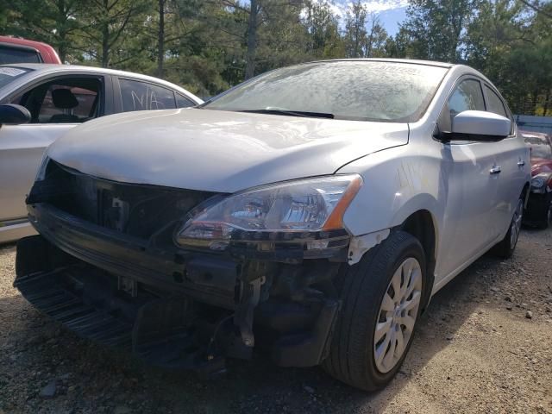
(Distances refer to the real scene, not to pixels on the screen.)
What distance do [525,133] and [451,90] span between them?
6.47m

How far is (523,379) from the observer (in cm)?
271

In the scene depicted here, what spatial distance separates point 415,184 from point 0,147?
3065 millimetres

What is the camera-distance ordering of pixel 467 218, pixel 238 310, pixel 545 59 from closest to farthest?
1. pixel 238 310
2. pixel 467 218
3. pixel 545 59

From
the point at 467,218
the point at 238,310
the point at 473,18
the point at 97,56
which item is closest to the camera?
the point at 238,310

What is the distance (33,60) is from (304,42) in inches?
688

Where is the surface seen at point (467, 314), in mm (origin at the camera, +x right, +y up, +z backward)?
(1356, -762, -3529)

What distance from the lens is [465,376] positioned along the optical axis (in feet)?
8.72

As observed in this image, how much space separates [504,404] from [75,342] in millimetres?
2202

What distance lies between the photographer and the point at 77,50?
1906 cm

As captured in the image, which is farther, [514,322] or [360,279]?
[514,322]

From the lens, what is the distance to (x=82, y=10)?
58.6 ft

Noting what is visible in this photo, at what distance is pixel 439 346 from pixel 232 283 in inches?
68.8

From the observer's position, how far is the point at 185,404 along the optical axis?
7.16 feet

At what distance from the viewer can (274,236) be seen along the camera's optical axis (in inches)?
72.8

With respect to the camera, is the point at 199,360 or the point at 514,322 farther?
the point at 514,322

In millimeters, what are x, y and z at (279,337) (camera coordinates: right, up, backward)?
(15, -520, -1977)

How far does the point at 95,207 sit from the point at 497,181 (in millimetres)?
2781

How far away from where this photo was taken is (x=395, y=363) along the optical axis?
8.21 feet

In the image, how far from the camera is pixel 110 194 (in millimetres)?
2273

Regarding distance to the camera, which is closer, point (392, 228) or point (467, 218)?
point (392, 228)

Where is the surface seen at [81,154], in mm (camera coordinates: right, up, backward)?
(-910, 244, -2326)

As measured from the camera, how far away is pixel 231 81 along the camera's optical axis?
3484 centimetres
